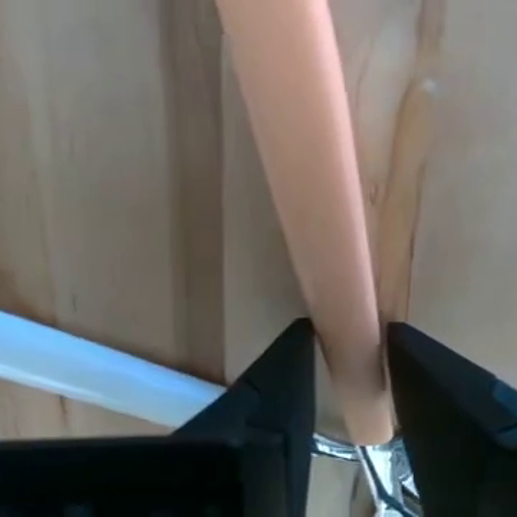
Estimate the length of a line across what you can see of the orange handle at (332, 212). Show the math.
True size ≈ 1.7 cm
Edge pixels: (281, 226), (364, 204)
Apparent size = sqrt((364 - 281)^2 + (226 - 204)^2) = 86 px
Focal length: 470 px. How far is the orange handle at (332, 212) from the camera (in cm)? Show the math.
Depth = focal length * true size / apparent size = 470 * 1.7 / 86 = 9.3 cm
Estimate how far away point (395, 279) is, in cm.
10.3
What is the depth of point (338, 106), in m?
0.083
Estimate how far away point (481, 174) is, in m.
0.094
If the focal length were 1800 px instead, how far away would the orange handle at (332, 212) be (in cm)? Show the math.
Depth = focal length * true size / apparent size = 1800 * 1.7 / 86 = 35.6 cm
